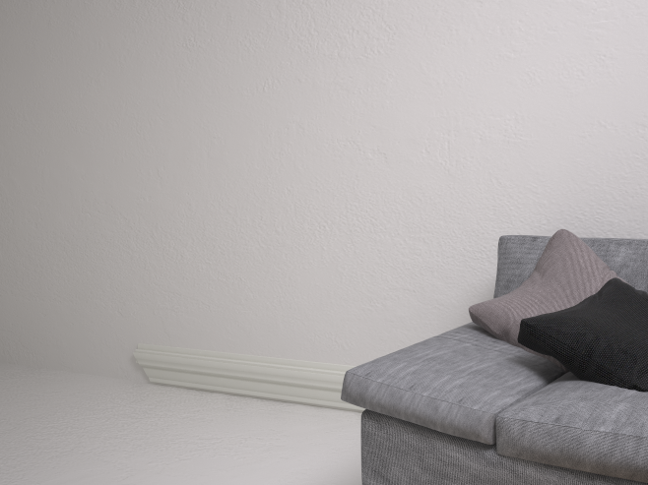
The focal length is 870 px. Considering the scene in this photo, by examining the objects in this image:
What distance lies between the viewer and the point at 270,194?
3732 mm

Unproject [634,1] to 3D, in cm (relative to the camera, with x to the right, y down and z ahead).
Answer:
(100, -78, 278)

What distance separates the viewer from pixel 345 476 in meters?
2.85

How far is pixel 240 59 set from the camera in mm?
3751

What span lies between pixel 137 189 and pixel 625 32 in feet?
7.74

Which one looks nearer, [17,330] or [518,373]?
[518,373]

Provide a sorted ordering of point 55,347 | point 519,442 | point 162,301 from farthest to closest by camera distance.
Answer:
1. point 55,347
2. point 162,301
3. point 519,442

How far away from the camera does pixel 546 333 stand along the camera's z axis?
2175 millimetres

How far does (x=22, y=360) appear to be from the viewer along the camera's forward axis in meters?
4.84

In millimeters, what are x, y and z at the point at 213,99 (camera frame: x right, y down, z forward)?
(-480, -621, 3862)

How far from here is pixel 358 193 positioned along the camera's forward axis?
137 inches

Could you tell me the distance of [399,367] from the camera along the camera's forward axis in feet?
7.19

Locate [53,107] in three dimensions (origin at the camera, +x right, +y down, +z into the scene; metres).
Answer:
(-1.34, -0.67, 4.47)

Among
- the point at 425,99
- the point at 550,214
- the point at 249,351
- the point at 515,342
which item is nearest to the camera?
the point at 515,342

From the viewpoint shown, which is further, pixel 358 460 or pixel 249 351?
pixel 249 351

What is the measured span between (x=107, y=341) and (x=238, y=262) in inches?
38.7

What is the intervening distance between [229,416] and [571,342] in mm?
1866

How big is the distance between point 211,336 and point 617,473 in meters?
2.51

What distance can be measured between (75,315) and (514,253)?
2605mm

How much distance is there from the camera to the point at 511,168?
3083mm

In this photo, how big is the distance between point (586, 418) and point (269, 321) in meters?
2.11

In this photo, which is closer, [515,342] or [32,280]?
[515,342]

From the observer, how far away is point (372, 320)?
349 centimetres
